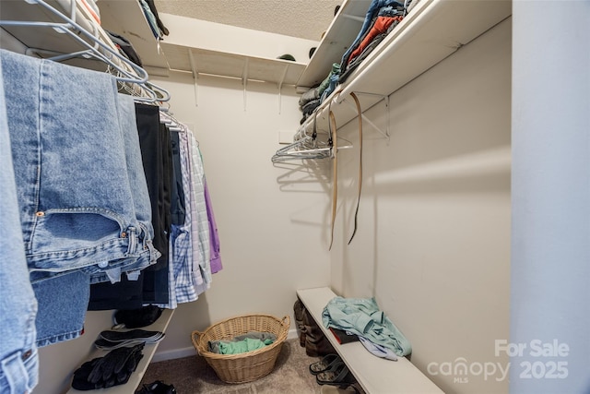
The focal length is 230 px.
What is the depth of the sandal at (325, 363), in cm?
146.6
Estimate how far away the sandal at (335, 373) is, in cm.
134.7
